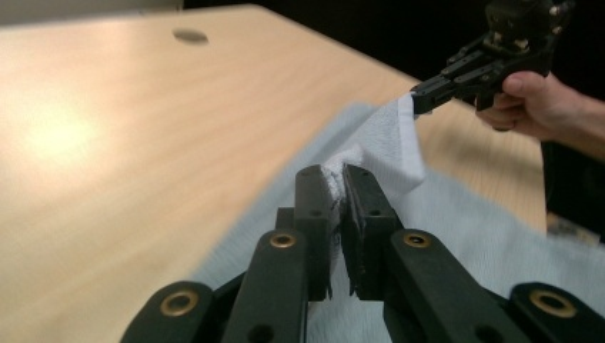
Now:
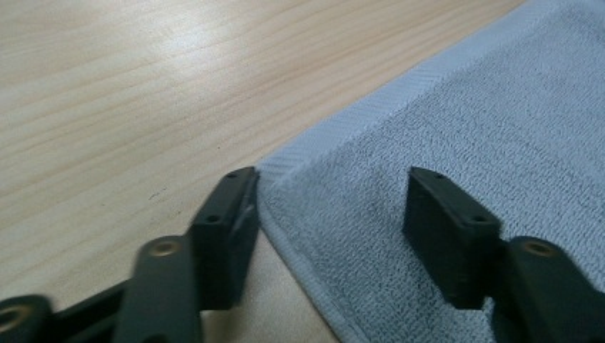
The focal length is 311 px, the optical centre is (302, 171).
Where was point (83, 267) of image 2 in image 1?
out of view
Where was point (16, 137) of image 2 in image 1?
out of view
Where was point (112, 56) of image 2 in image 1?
out of view
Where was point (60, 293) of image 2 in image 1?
out of view
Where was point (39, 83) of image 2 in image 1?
out of view
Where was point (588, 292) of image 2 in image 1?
on the gripper
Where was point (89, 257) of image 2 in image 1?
out of view
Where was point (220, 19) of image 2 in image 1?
[3, 171]
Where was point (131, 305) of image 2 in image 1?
on the gripper
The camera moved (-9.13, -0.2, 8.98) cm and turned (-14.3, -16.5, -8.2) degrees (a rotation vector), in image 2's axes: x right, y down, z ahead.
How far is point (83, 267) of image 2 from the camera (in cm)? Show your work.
In image 1: out of view, so can't triangulate
Depth: about 9.9 cm
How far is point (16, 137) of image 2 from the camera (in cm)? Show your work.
In image 1: out of view, so can't triangulate
Depth: about 11.8 cm
